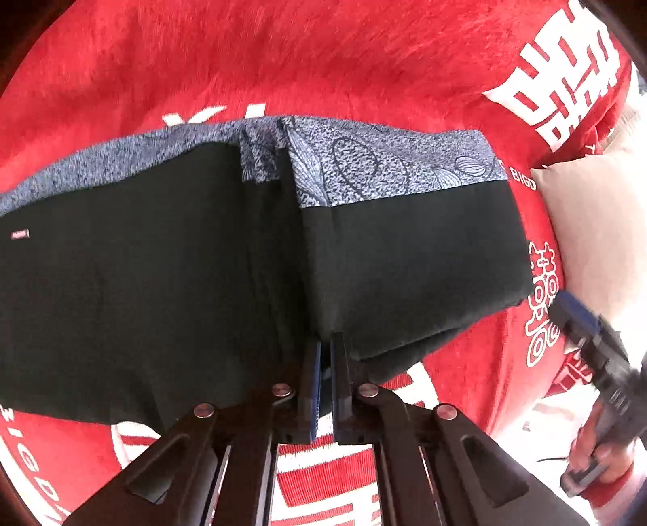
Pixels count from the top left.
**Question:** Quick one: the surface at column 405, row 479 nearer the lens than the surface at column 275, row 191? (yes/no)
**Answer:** Yes

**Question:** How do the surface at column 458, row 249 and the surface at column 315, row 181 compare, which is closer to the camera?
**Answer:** The surface at column 315, row 181

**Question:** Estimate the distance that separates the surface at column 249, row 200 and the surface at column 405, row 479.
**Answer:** Approx. 153 mm

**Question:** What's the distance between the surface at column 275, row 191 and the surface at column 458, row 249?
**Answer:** Approx. 125 mm

